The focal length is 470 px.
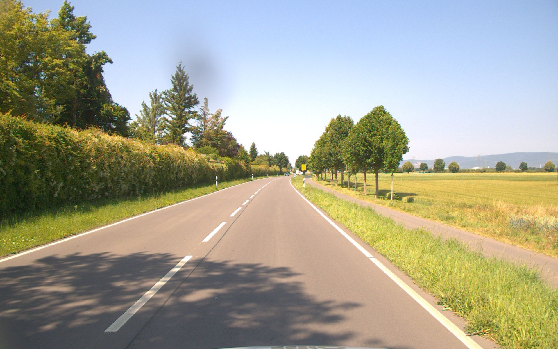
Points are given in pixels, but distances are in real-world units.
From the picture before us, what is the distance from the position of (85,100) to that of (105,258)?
24.8 metres

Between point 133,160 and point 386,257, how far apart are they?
17.9 metres

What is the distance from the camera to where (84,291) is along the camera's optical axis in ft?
20.2

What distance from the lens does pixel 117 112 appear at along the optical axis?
30.5 m

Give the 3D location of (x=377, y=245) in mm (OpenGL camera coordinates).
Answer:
(1963, -1474, -9811)

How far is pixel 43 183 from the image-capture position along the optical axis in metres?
15.0

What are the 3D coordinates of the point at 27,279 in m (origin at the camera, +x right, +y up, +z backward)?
(-3.73, -1.50, -6.83)

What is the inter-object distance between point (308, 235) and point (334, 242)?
123cm

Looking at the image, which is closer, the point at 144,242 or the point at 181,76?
the point at 144,242

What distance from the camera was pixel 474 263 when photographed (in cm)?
751

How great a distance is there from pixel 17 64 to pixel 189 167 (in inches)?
670

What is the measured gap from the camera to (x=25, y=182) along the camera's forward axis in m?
14.0

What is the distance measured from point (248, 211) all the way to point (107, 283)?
1210 cm

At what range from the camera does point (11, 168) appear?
519 inches

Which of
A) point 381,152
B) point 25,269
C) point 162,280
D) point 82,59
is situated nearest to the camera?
point 162,280

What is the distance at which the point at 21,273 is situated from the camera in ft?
24.0

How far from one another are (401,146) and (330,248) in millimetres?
36235

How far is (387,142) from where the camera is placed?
40.6 meters

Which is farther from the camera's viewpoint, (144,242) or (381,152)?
(381,152)

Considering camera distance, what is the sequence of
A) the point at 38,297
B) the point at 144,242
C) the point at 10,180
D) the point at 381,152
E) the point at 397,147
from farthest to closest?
the point at 381,152 → the point at 397,147 → the point at 10,180 → the point at 144,242 → the point at 38,297

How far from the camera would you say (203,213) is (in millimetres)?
17567

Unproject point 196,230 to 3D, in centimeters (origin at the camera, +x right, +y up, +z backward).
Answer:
(-232, -148, -1244)
